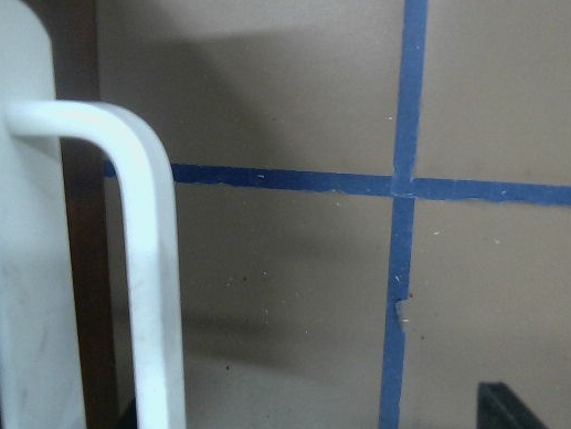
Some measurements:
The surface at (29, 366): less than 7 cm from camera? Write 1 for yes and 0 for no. 0
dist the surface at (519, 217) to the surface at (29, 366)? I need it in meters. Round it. I'd say 0.20 m.
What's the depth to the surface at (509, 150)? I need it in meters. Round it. It's 0.22 m away.
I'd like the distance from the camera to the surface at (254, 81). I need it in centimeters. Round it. Somewhere near 25 cm.
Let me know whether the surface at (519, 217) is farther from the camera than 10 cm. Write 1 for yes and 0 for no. 1
